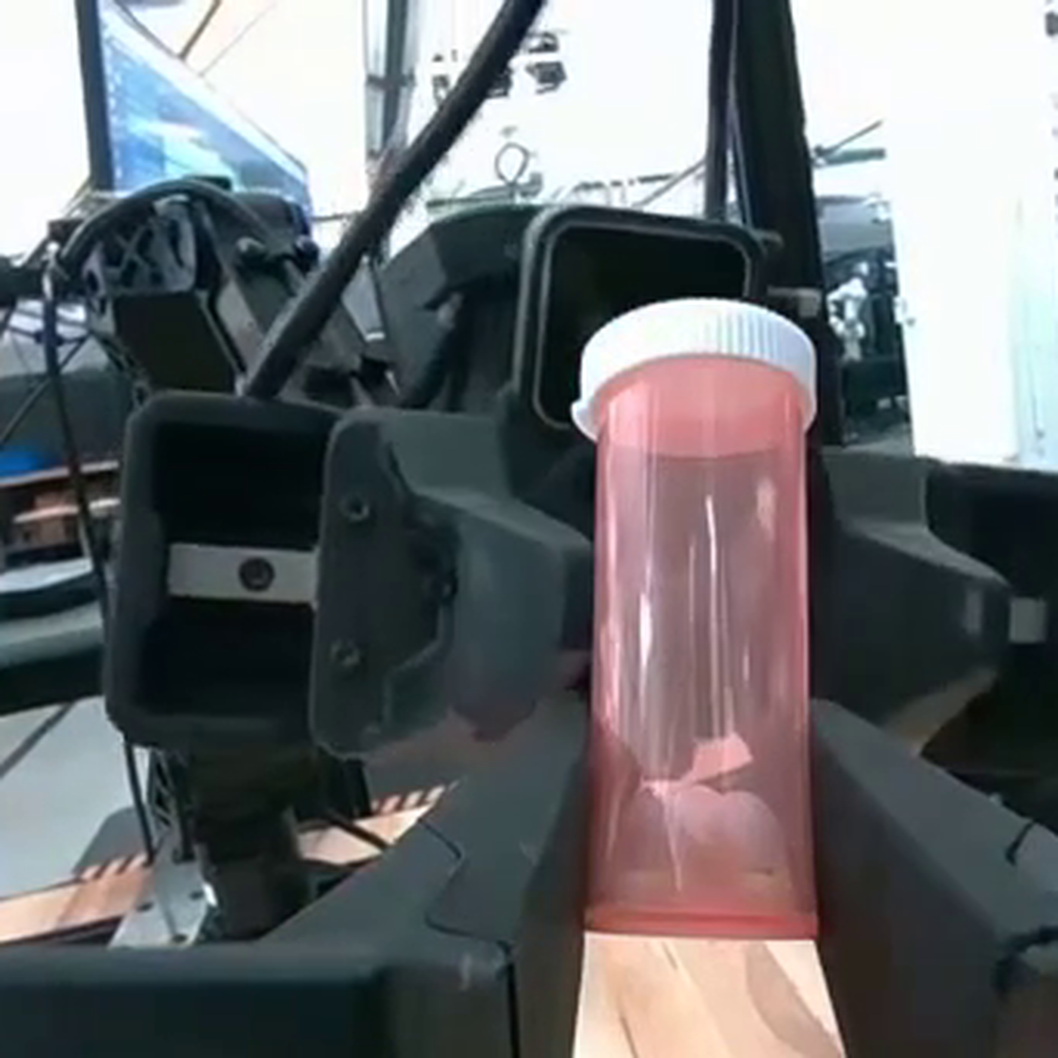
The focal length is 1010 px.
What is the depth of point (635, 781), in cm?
9.3
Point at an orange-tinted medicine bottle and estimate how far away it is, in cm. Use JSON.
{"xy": [694, 648], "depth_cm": 9.6}
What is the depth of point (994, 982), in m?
0.06
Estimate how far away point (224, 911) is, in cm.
55.9
